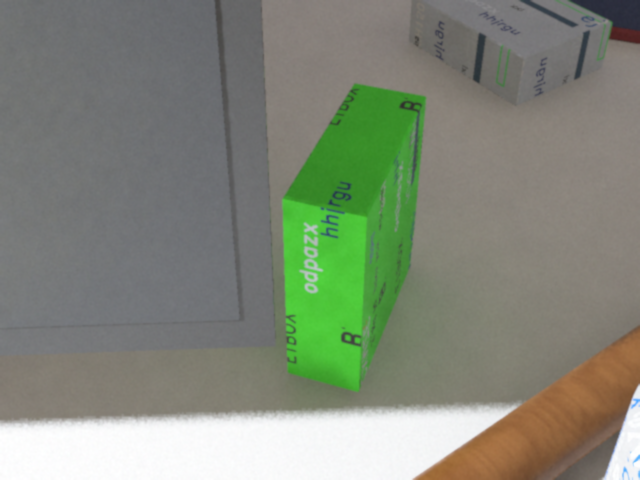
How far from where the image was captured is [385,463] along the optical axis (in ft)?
1.005

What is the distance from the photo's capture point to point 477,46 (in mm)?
483

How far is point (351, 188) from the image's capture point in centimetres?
28.5

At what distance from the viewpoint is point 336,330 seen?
31.2 centimetres

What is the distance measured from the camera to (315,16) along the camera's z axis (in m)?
0.555

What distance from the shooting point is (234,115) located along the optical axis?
0.195 meters

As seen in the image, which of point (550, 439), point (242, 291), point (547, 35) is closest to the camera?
point (242, 291)

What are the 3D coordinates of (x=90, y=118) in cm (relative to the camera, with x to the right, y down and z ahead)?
(-4.9, -2.6, 19.3)

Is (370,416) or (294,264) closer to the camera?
(294,264)

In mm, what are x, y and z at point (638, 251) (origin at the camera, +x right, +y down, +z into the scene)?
(138, 5, 390)

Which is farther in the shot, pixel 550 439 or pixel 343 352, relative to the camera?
pixel 343 352

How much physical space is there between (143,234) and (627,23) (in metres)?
0.408

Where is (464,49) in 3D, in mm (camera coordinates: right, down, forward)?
(79, -104, 493)

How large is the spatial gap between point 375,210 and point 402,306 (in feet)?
0.287

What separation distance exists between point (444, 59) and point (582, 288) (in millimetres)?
188

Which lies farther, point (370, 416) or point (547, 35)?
point (547, 35)

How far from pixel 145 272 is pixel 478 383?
0.515ft

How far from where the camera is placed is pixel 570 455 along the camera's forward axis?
28.9 cm

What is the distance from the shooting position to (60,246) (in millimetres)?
216

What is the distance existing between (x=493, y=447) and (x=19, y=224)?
158 mm

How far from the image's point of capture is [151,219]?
0.694ft

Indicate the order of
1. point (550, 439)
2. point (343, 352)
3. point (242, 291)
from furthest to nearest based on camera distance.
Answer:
point (343, 352) → point (550, 439) → point (242, 291)

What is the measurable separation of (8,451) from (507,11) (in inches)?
13.57
